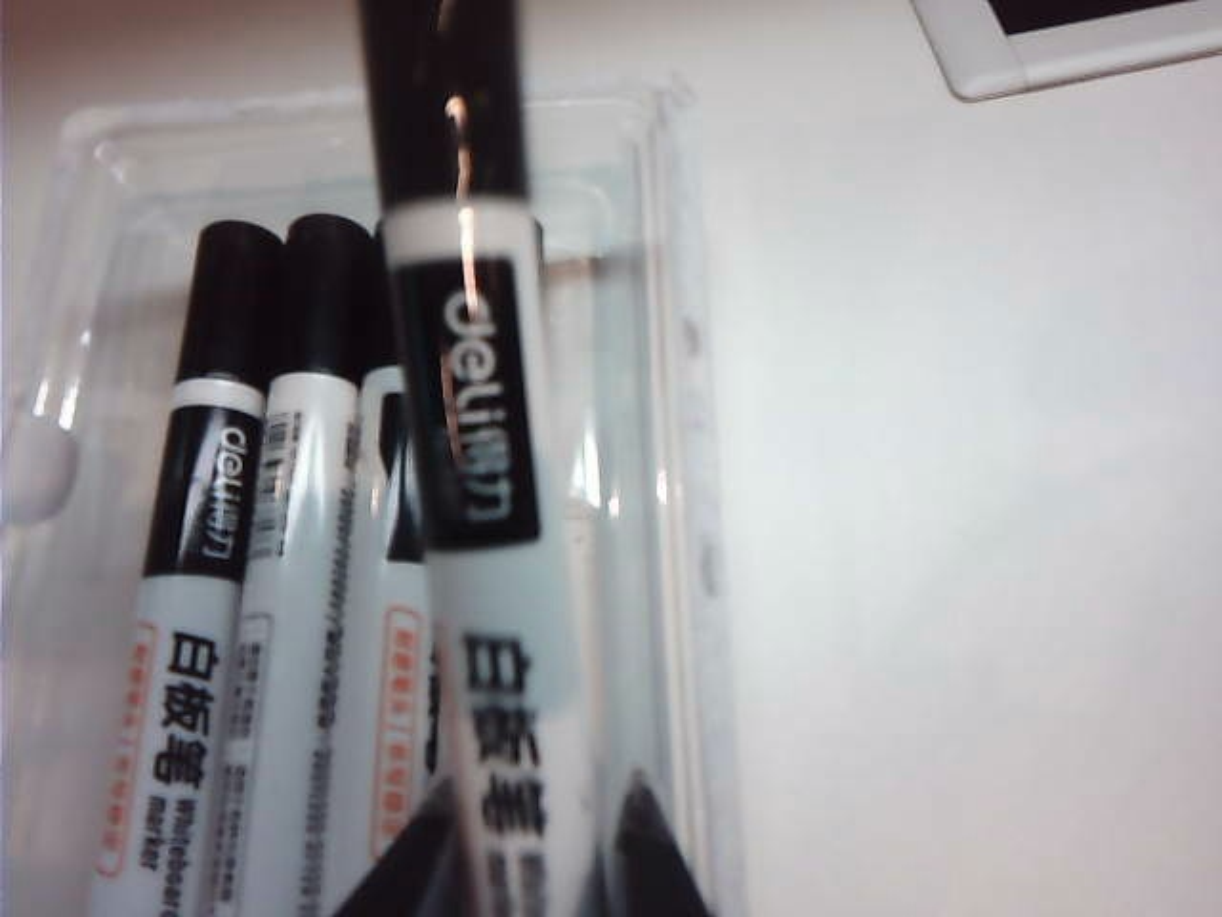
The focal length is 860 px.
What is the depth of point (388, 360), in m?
0.141
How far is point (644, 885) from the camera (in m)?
0.078
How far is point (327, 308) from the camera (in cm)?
14.3
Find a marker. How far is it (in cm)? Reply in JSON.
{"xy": [149, 868], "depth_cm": 11.5}
